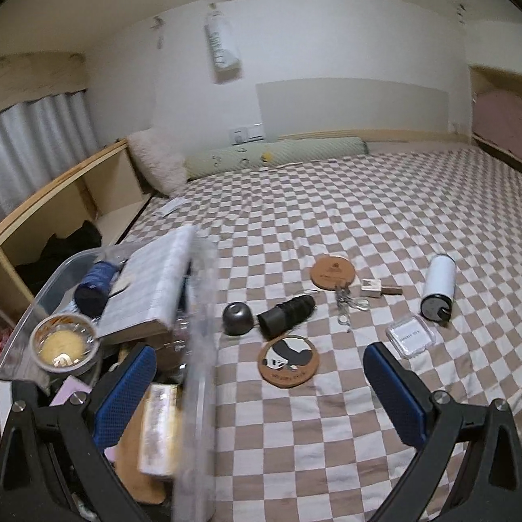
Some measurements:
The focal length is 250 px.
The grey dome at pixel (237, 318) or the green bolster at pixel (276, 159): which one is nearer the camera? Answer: The grey dome.
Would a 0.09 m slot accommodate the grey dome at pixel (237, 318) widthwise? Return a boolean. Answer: True
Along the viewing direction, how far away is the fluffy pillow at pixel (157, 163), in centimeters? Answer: 86.6 cm.
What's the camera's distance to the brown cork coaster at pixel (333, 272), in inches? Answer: 19.9 in.
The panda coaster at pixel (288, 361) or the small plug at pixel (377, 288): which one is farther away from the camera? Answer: The small plug.
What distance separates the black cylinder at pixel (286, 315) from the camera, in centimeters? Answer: 41.6 cm.
